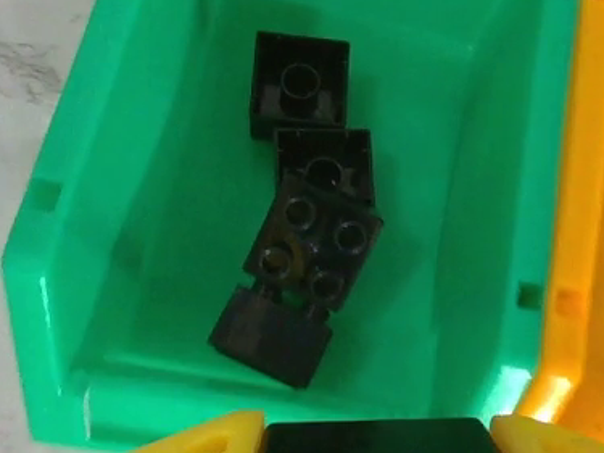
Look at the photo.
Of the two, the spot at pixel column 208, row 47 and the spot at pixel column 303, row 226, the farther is the spot at pixel column 208, row 47.
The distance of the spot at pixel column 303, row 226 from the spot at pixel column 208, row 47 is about 92 millimeters.
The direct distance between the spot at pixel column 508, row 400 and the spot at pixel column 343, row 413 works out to 50 millimeters.
